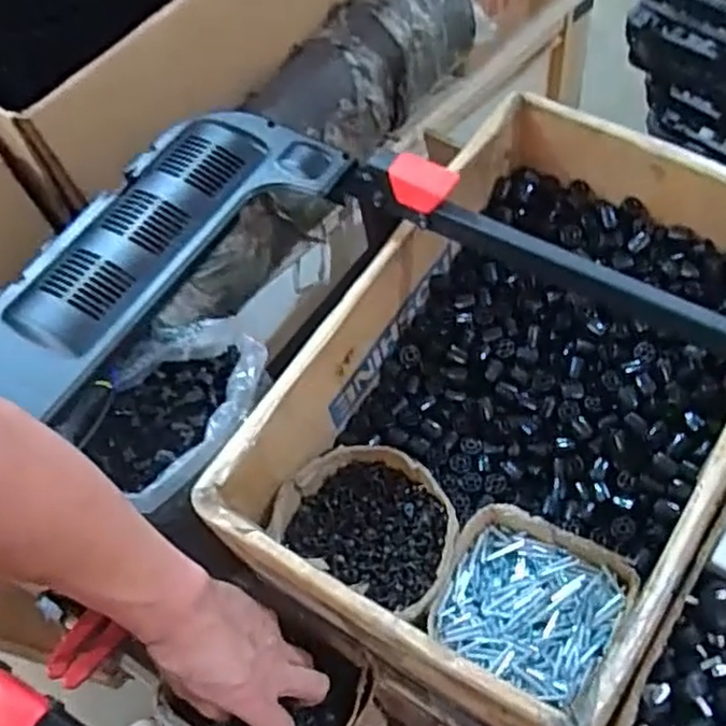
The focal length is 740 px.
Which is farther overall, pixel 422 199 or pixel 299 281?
pixel 299 281

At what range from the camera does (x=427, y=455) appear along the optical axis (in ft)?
2.332

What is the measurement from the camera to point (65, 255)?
639 millimetres

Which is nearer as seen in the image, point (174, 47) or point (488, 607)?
point (488, 607)

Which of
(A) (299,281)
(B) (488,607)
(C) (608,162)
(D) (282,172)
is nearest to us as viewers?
(B) (488,607)

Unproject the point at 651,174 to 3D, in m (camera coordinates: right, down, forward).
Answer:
(0.285, -0.184, 0.721)

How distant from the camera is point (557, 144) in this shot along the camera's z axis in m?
0.755

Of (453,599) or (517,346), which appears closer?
(453,599)

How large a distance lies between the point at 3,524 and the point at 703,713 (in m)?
0.479

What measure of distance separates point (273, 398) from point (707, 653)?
404 millimetres

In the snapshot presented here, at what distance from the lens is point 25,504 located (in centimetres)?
40.3

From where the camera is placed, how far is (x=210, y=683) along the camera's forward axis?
550 millimetres

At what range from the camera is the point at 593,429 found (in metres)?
0.680

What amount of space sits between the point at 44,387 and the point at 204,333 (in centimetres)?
13.3

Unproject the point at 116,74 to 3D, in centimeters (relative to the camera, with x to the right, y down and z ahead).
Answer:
(-22.4, -26.5, 77.4)

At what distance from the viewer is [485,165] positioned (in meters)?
0.807

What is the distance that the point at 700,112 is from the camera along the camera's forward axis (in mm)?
1275

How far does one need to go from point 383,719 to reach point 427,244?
1.510ft

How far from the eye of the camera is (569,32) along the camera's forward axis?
1.195 meters

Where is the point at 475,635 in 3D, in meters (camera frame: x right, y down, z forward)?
(0.094, 0.229, 0.589)

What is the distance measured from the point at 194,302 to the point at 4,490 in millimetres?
339

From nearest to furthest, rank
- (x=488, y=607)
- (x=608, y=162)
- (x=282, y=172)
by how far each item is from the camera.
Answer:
(x=488, y=607)
(x=282, y=172)
(x=608, y=162)
